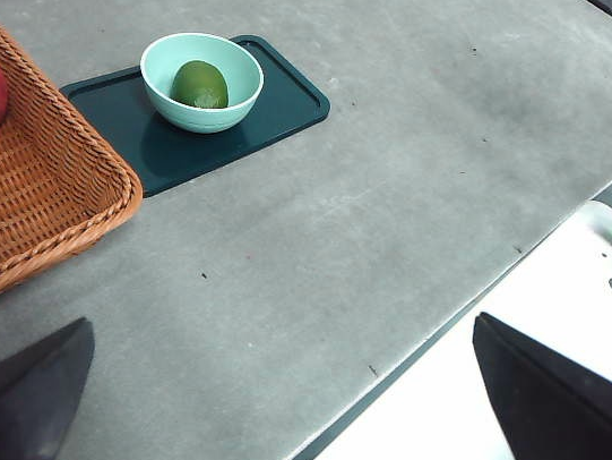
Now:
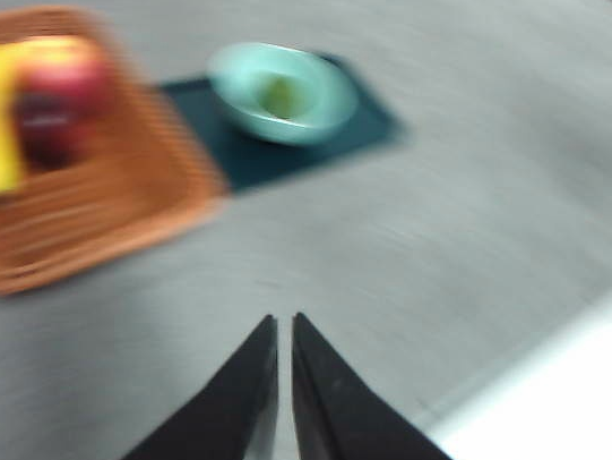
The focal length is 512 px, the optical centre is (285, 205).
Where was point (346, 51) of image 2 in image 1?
[265, 31]
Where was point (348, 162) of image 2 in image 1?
[278, 143]
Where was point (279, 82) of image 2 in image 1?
[196, 68]
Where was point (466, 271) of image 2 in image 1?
[404, 237]
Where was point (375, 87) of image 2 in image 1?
[297, 65]
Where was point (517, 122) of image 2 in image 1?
[439, 86]
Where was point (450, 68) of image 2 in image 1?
[370, 38]
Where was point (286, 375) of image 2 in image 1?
[235, 367]
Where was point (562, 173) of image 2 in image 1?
[486, 131]
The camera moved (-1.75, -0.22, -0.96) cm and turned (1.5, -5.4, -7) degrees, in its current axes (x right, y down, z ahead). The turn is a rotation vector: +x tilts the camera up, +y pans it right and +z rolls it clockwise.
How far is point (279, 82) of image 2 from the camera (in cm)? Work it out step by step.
In image 1: (196, 68)
Lens distortion: small
Corrected for the turn = (196, 68) rotated by (-1.5, 5.4, 7) degrees = (262, 77)
Shift in x = 262 - 279 = -17 px
Pixels from centre = 262 - 285 = -23 px
Depth = (focal length × move right - pixels from centre × move ahead) / shift = (512 × (-1.75) - (-23) × (-0.96)) / (-17) = (-896 - 22.08) / (-17) = -918.08 / (-17) = 54.0 cm
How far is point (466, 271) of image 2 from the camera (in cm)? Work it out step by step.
In image 1: (404, 237)
Lens distortion: small
Corrected for the turn = (404, 237) rotated by (-1.5, 5.4, 7) degrees = (451, 269)
Shift in x = 451 - 466 = -15 px
Pixels from centre = 451 - 285 = 166 px
Depth = (focal length × move right - pixels from centre × move ahead) / shift = (512 × (-1.75) - 166 × (-0.96)) / (-15) = (-896 - (-159.36)) / (-15) = -736.64 / (-15) = 49.1 cm
